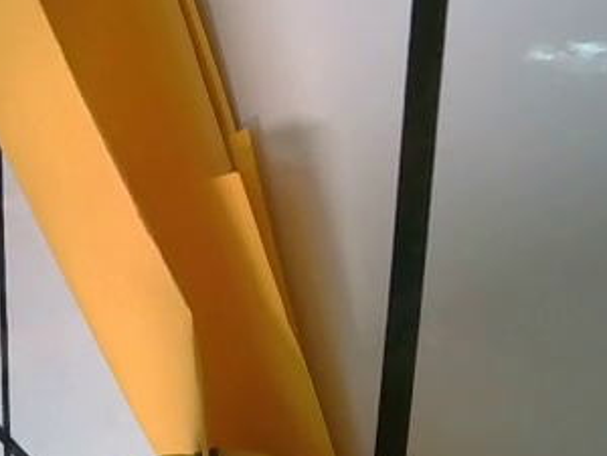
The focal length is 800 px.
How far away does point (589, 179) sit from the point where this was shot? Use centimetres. 6.4 cm
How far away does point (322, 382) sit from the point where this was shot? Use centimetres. 8.9 cm
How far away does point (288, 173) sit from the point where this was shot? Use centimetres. 8.8 cm
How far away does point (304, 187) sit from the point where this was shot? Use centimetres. 8.7 cm
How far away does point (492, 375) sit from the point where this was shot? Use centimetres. 7.3 cm
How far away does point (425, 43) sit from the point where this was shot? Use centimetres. 7.3 cm
